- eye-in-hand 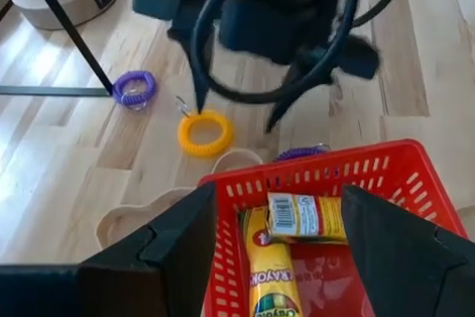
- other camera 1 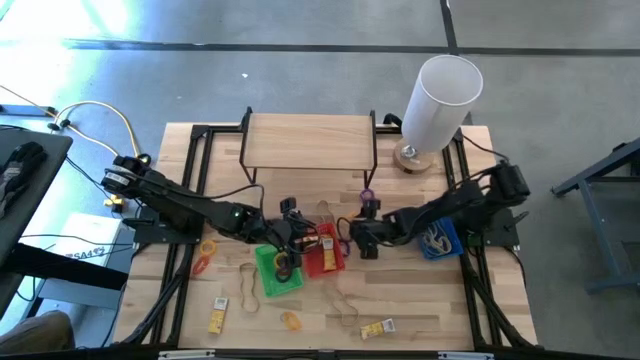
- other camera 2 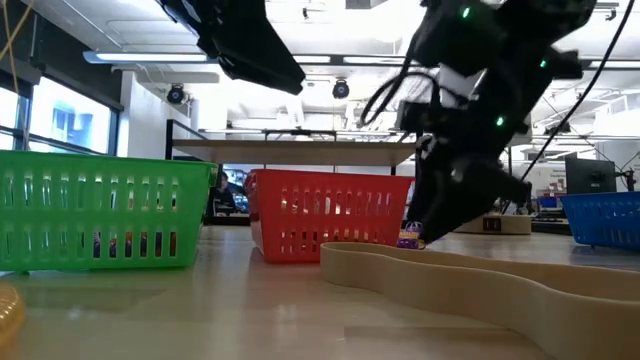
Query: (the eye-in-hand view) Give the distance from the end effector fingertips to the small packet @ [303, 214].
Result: Looks like 0.114 m.
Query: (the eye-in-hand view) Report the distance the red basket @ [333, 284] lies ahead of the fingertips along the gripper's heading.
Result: Close to 0.084 m.
